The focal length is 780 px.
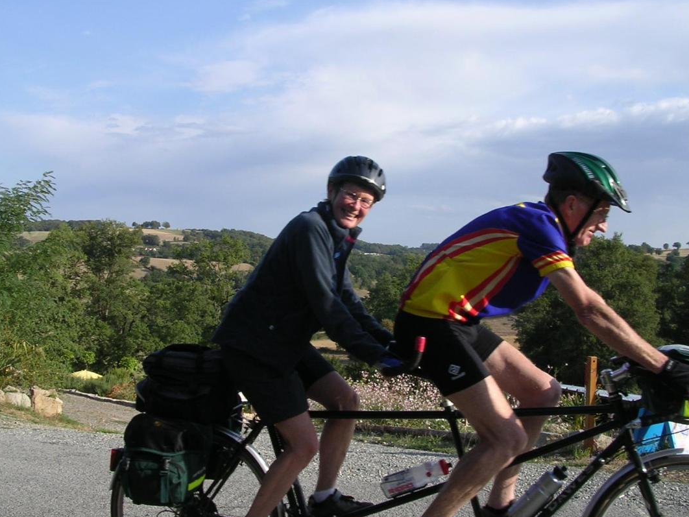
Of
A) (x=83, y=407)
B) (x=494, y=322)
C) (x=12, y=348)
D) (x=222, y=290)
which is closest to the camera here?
(x=12, y=348)

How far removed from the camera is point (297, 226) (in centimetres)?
344

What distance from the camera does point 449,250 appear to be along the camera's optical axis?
3.39m

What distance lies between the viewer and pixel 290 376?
3608 millimetres

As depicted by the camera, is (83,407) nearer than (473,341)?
No

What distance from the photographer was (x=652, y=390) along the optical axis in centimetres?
321

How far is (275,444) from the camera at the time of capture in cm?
377

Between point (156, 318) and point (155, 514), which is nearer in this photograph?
point (155, 514)

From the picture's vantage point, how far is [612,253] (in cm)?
4867

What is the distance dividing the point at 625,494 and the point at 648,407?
0.41m

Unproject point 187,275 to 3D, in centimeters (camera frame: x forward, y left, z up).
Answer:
(6007, 1208, -129)

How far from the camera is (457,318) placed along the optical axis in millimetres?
3361

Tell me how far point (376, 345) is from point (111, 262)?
64070 millimetres

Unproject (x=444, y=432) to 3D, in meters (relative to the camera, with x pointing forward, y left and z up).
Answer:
(8.36, -1.06, -1.85)

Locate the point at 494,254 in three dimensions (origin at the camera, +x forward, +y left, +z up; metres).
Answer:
(3.29, -0.63, 0.02)

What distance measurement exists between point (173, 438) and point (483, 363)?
4.83ft

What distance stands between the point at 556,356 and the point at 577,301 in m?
43.2

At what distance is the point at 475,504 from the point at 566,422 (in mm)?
5178

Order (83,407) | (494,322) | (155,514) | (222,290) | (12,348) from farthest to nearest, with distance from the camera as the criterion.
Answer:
(494,322), (222,290), (83,407), (12,348), (155,514)

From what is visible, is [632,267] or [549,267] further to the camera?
[632,267]

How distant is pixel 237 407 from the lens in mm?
3961

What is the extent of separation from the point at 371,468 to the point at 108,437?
3267 millimetres

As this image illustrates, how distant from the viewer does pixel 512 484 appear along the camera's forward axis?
3.60 m
